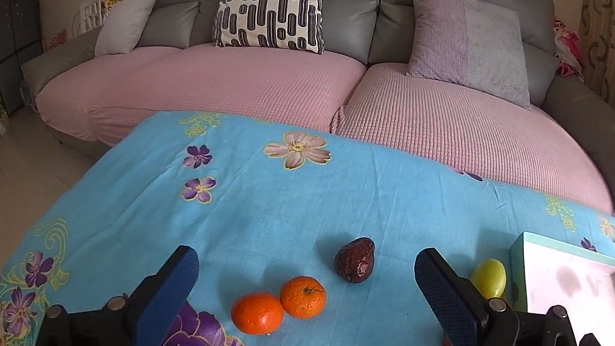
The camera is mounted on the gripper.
<question>Would the left-right distance between the green fruit located at (x=487, y=277) and the dark wrinkled fruit located at (x=355, y=260) start shrinking if the green fruit located at (x=487, y=277) rolled toward the right of the picture?</question>
<answer>no</answer>
<question>If I put my fingers on the left side of the large orange located at (x=303, y=294), from the camera's view, are they between the large orange located at (x=303, y=294) and the green fruit located at (x=487, y=277)?</question>
<answer>no</answer>
